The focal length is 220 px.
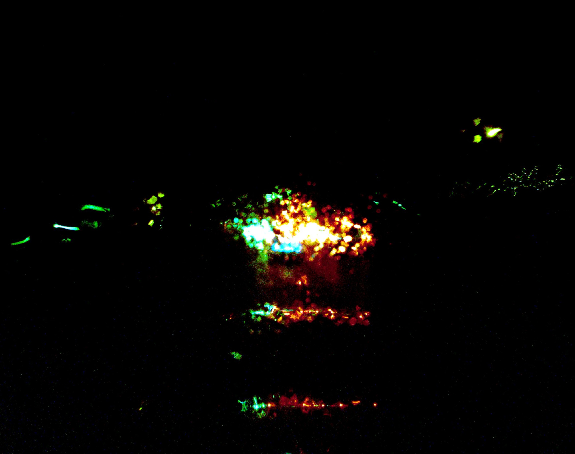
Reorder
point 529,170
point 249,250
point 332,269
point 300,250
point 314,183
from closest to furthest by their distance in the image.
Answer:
point 332,269 < point 300,250 < point 249,250 < point 529,170 < point 314,183

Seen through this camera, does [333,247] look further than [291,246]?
Yes

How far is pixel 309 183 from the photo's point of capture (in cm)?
5477

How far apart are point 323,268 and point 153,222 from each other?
44579 mm

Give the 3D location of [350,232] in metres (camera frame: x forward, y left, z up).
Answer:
(10.81, -2.97, -0.32)

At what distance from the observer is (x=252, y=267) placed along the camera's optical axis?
8.13 metres

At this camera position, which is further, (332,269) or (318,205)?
(318,205)

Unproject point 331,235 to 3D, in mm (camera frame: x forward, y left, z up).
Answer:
(10864, -2008, -511)

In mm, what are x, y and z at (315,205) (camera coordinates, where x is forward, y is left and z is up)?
(55478, -6132, 5202)

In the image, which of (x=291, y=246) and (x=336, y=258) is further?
(x=336, y=258)

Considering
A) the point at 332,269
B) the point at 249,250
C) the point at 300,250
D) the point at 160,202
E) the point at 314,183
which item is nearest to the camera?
the point at 332,269

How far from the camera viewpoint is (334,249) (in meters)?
10.8

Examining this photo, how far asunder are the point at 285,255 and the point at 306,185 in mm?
46913

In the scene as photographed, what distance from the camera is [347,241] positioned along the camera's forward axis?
10.8 meters

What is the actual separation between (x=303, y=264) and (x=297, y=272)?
0.46 m

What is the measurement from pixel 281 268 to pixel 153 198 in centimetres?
2196

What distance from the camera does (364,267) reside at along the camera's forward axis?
7.63 meters

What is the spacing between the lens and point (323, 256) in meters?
10.7

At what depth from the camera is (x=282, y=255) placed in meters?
9.72

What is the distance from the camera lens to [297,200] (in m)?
55.6

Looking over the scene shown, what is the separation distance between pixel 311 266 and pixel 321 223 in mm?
47908

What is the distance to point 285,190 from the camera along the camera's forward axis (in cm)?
2922

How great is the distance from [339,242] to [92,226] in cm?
4034
